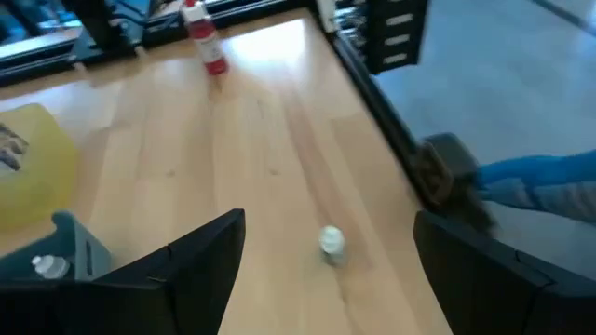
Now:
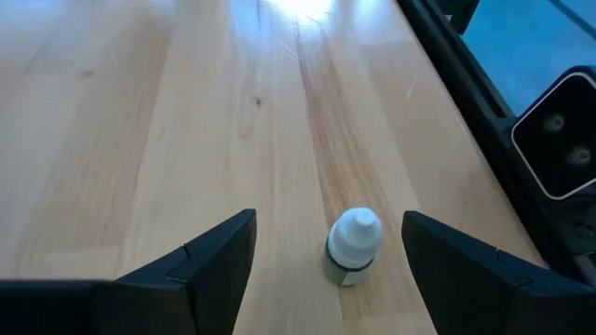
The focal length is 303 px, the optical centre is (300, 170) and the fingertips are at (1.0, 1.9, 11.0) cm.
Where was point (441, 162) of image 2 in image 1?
[383, 187]
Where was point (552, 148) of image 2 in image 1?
[429, 177]
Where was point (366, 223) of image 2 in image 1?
[332, 233]
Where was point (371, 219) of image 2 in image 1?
[334, 231]
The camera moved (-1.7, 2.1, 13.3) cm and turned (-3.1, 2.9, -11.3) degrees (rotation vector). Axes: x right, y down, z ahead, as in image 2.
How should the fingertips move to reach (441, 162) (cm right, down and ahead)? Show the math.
Match in image 1: (383, 187)
Lens distortion: small
Without the rotation = (383, 187) rotated by (3.1, -2.9, 11.3) degrees = (363, 185)
Disparity in x = 363 - 441 = -78 px
Pixels from centre = 363 - 300 = 63 px
Depth = (focal length * move right - pixels from centre * move ahead) / disparity = (303 * (-1.7) - 63 * 13.3) / (-78) = (-515.1 - 837.9) / (-78) = -1353 / (-78) = 17.3 cm
Right of the camera = (x - centre x) * depth / focal length = (441 - 300) * 17.3 / 303 = 8.1 cm
Down from the camera = (y - centre y) * depth / focal length = (162 - 170) * 17.3 / 303 = -0.5 cm
From the fingertips = (right, down, depth) - fingertips = (8.1, -0.5, 17.3) - (1.0, 1.9, 11.0) = (7.1, -2.4, 6.3) cm
If I closed now, would that point be between the fingertips? no
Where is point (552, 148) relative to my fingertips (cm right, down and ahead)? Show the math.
Match in image 1: (429, 177)
Lens distortion: small
Without the rotation = (429, 177) rotated by (3.1, -2.9, 11.3) degrees = (409, 184)
Disparity in x = 409 - 552 = -143 px
Pixels from centre = 409 - 300 = 109 px
Depth = (focal length * move right - pixels from centre * move ahead) / disparity = (303 * (-1.7) - 109 * 13.3) / (-143) = (-515.1 - 1449.7) / (-143) = -1964.8 / (-143) = 13.7 cm
Right of the camera: about 11.6 cm
Down from the camera: about -1.0 cm
From the fingertips = (right, down, depth) - fingertips = (11.6, -1.0, 13.7) - (1.0, 1.9, 11.0) = (10.6, -2.9, 2.7) cm
If I closed now, would that point be between the fingertips? no
